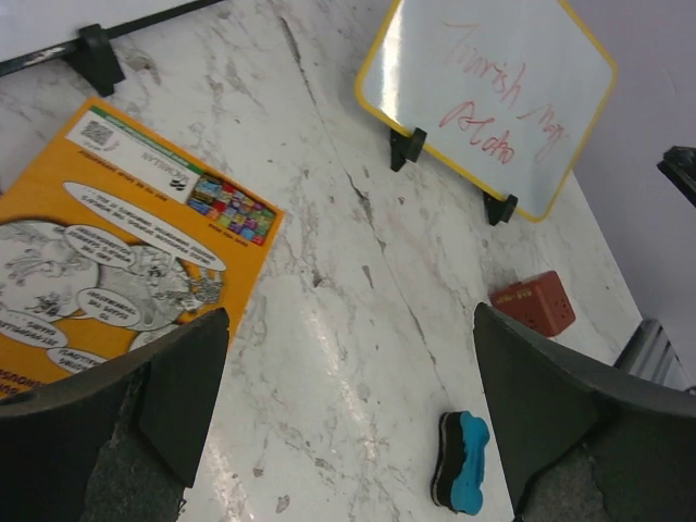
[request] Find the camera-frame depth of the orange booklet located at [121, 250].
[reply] 0.223 m
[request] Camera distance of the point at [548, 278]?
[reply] 0.428 m
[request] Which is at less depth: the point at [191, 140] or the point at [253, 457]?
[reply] The point at [253, 457]
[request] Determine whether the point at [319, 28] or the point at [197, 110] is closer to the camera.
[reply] The point at [197, 110]
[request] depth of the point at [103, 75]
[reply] 0.250 m
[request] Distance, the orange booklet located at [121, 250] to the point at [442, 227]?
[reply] 0.307 m
